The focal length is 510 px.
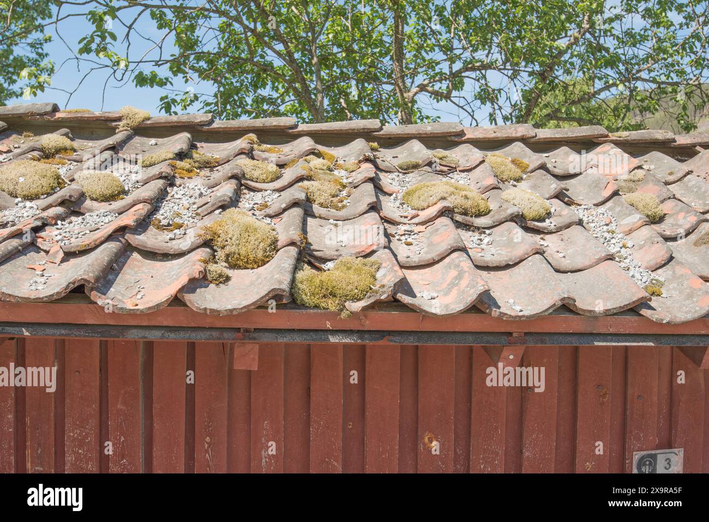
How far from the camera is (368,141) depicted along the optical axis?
4805mm

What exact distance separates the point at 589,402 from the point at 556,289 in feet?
4.12

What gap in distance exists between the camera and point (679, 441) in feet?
11.1

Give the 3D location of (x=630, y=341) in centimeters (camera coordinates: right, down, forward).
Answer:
(137, 40, 256)

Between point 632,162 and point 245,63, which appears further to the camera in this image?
point 245,63

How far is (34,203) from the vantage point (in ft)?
10.00

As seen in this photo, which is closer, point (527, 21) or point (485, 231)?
point (485, 231)

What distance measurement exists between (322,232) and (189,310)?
3.09 ft

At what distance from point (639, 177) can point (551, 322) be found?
2.35 m

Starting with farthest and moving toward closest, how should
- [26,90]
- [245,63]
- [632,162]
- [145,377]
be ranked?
[245,63], [26,90], [632,162], [145,377]

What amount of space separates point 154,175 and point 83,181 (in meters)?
0.43

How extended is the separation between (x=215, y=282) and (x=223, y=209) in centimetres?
79

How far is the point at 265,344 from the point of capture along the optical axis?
302 cm

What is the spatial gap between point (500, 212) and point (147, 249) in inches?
81.6

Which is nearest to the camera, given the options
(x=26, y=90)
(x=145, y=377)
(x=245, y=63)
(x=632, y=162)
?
(x=145, y=377)

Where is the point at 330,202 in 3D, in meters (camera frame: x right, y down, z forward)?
(-0.15, -0.38, 3.32)

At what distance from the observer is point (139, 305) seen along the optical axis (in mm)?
2160

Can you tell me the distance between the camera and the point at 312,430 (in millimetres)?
3059

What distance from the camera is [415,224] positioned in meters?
3.15

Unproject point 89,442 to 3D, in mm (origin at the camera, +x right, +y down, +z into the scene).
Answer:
(-1562, 1071, 3035)

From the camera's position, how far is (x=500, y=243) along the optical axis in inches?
117

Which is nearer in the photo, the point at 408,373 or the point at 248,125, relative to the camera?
the point at 408,373

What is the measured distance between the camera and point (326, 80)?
38.4 feet
